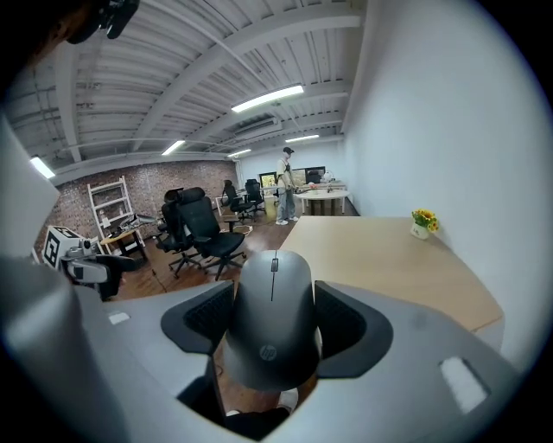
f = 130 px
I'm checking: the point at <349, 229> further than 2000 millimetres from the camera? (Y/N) N
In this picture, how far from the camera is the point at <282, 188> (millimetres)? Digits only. 3022
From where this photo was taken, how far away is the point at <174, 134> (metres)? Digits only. 3.148
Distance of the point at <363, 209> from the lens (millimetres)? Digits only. 2644
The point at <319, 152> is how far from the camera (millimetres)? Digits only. 5686
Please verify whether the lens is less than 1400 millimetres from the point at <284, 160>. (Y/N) N
